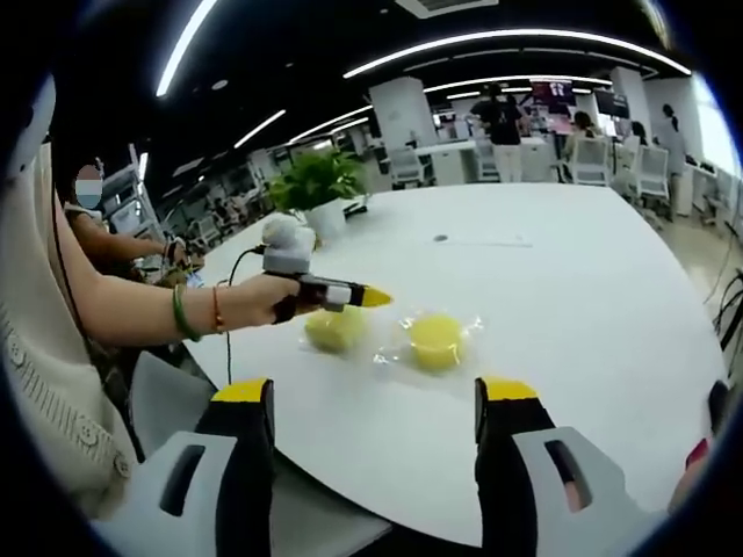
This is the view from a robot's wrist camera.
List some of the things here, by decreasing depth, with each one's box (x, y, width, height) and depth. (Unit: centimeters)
white office chair: [197, 216, 24, 30]; 429.6 cm
white office chair: [388, 147, 38, 42]; 332.0 cm
white office chair: [475, 137, 25, 45]; 264.9 cm
green potted plant: [269, 150, 96, 90]; 73.8 cm
yellow round sponge: [305, 305, 60, 48]; 37.9 cm
yellow round sponge: [409, 314, 54, 57]; 30.2 cm
green bracelet: [172, 284, 30, 58]; 25.1 cm

